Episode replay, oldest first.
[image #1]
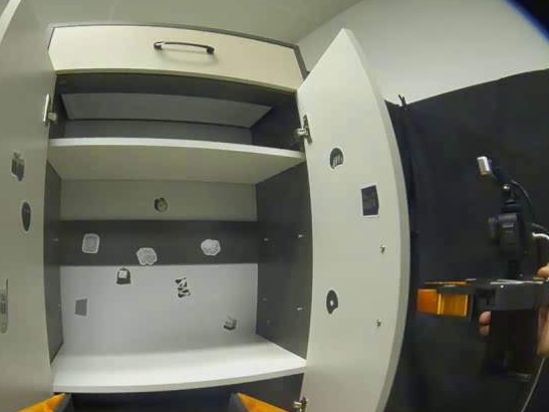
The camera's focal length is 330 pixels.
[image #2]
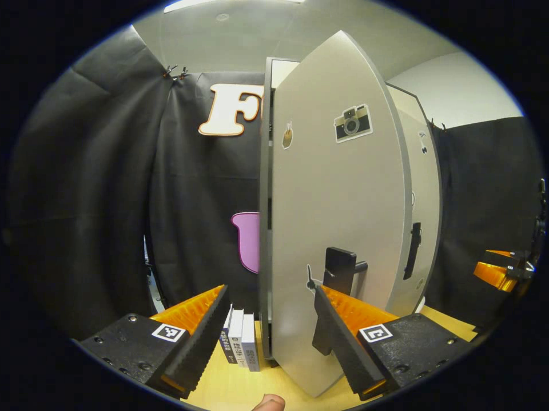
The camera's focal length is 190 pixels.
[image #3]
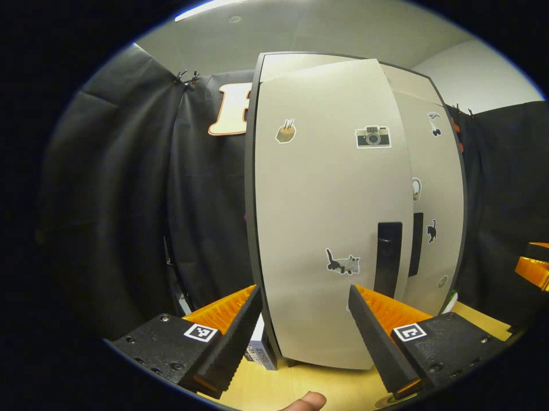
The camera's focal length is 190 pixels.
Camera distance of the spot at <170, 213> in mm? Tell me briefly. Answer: The spot at <170, 213> sits about 644 millimetres away.
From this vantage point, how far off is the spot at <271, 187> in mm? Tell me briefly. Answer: Roughly 314 millimetres from the viewpoint.
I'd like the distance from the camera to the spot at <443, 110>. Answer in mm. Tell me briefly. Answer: Close to 260 millimetres.
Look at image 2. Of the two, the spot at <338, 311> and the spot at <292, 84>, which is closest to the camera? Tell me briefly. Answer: That's the spot at <338, 311>.
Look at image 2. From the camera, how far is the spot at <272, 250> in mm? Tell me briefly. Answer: About 331 millimetres.
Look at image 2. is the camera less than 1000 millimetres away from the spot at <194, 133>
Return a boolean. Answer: True
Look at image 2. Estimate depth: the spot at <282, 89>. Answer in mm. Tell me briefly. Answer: I'd estimate 304 millimetres.
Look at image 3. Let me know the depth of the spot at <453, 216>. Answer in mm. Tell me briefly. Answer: The depth is 270 millimetres.
